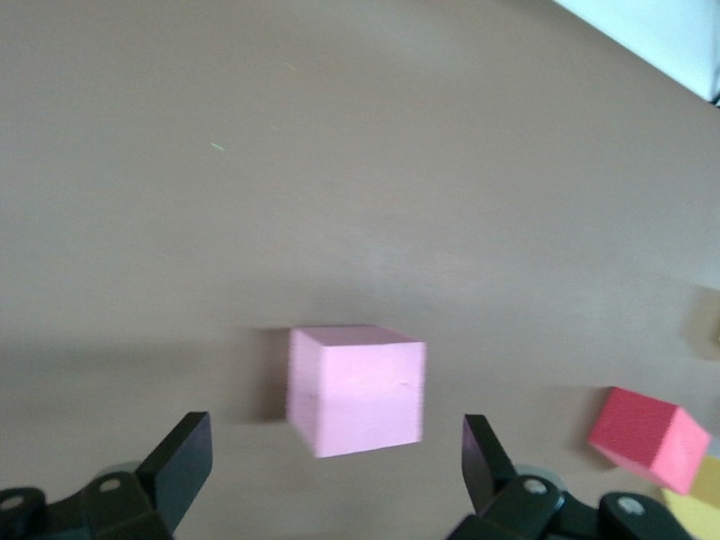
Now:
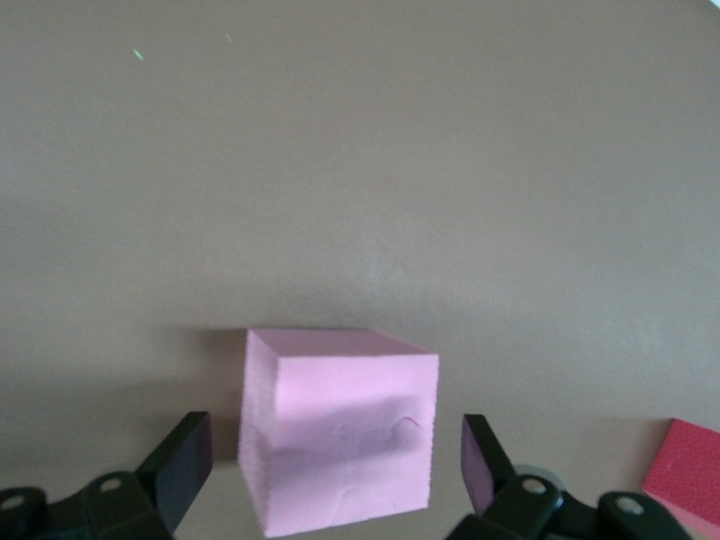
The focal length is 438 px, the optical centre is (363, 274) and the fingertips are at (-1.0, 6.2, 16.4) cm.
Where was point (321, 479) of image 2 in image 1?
[348, 424]
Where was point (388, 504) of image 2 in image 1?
[393, 439]
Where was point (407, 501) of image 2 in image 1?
[406, 436]
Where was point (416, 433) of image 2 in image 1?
[411, 393]
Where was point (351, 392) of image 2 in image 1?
[367, 368]
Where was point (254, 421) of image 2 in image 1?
[302, 389]
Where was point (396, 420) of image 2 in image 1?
[396, 384]
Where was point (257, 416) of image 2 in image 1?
[304, 386]
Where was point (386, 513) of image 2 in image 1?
[392, 444]
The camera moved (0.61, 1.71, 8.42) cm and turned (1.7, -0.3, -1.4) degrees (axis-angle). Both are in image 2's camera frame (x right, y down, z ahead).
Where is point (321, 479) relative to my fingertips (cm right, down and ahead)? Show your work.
Match in image 1: (348, 424)
Lens distortion: small
With the camera's turn undone = (348, 424) rotated by (-1.7, 0.3, 1.4) degrees = (346, 438)
Parallax in y = 438 − 479 = -41 px
Pixels from centre = 438 − 274 = 164 px
Depth = (focal length × move down − pixels from centre × move ahead) / parallax = (438 × 1.71 − 164 × 8.42) / (-41) = (748.98 − 1380.88) / (-41) = -631.9 / (-41) = 15.4 cm
Right of the camera = (x − centre x) × depth / focal length = (321 − 363) × 15.4 / 438 = -1.5 cm
Down from the camera = (y − centre y) × depth / focal length = (479 − 274) × 15.4 / 438 = 7.2 cm
From the fingertips = (right, down, depth) − fingertips = (-1.5, 7.2, 15.4) − (-1.0, 6.2, 16.4) = (-0.5, 1.0, -1.0) cm
Between the fingers? yes
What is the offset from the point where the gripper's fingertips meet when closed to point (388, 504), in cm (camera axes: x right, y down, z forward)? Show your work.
Match in image 1: (393, 439)
Lens distortion: small
With the camera's turn undone = (393, 439) rotated by (-1.7, 0.3, 1.4) degrees = (391, 455)
Parallax in y = 455 − 504 = -49 px
Pixels from centre = 455 − 274 = 181 px
Depth = (focal length × move down − pixels from centre × move ahead) / parallax = (438 × 1.71 − 181 × 8.42) / (-49) = (748.98 − 1524.02) / (-49) = -775.04 / (-49) = 15.8 cm
Right of the camera = (x − centre x) × depth / focal length = (388 − 363) × 15.8 / 438 = 0.9 cm
Down from the camera = (y − centre y) × depth / focal length = (504 − 274) × 15.8 / 438 = 8.3 cm
From the fingertips = (right, down, depth) − fingertips = (0.9, 8.3, 15.8) − (-1.0, 6.2, 16.4) = (1.9, 2.1, -0.6) cm
Between the fingers? no
